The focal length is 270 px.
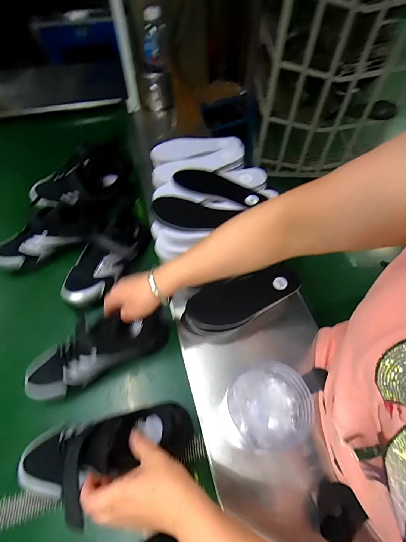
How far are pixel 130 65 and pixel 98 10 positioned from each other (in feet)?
5.804

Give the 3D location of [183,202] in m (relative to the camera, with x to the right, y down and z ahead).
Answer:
(-0.038, -0.134, 0.535)

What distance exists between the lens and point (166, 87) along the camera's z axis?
0.844 metres

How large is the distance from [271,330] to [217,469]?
24.3 centimetres

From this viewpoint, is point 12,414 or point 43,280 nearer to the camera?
point 12,414

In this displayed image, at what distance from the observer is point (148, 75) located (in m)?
0.816

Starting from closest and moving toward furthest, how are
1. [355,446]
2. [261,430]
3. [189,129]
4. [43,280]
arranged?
[355,446], [261,430], [43,280], [189,129]

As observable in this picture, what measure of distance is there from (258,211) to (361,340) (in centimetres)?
17.2

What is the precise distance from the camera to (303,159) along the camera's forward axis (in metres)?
1.696

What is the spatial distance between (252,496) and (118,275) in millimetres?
430

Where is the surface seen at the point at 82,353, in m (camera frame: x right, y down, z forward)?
(-0.183, 0.125, 0.414)

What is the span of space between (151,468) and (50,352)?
10.28 inches

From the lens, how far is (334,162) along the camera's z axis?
176.0 cm

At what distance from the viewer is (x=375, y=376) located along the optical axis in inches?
8.18

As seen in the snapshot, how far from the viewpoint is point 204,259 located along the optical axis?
1.146 feet

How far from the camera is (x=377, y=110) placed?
4.833 ft

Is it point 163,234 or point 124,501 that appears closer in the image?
point 124,501

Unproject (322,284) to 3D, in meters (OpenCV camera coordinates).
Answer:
(0.214, 0.024, 0.485)

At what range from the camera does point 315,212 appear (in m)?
0.284

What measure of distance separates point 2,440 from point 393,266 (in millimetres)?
553

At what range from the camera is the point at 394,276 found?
0.210 metres

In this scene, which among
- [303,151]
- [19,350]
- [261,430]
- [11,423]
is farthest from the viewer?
[303,151]

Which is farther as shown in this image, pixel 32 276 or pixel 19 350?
pixel 32 276
